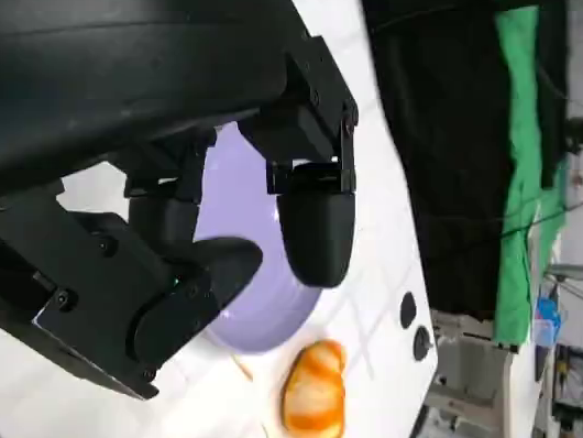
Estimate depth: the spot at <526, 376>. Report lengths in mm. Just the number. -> 1122
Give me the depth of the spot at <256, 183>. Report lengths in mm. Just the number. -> 381
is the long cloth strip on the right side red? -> no, it's green
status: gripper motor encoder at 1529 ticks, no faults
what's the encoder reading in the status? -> 1529 ticks
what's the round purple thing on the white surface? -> It's a light purple plate or shallow bowl, partly hidden by the gripper.
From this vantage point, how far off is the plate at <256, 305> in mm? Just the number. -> 381
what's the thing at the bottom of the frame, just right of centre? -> looks like a toy croissant or bread roll
